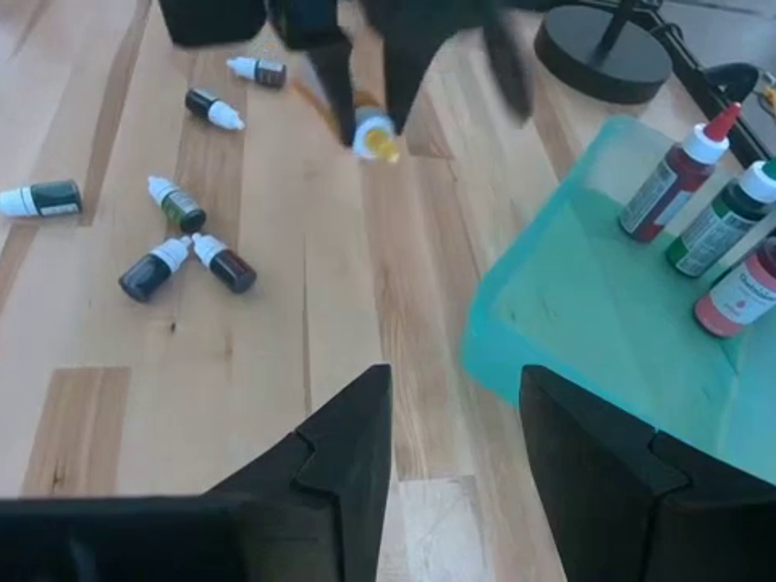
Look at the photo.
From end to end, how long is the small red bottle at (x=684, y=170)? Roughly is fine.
About 118 mm.
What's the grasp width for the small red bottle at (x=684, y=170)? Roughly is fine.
Around 33 mm, I'd say.
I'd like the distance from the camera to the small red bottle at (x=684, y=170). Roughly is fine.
The camera is 375 mm from the small red bottle at (x=684, y=170).
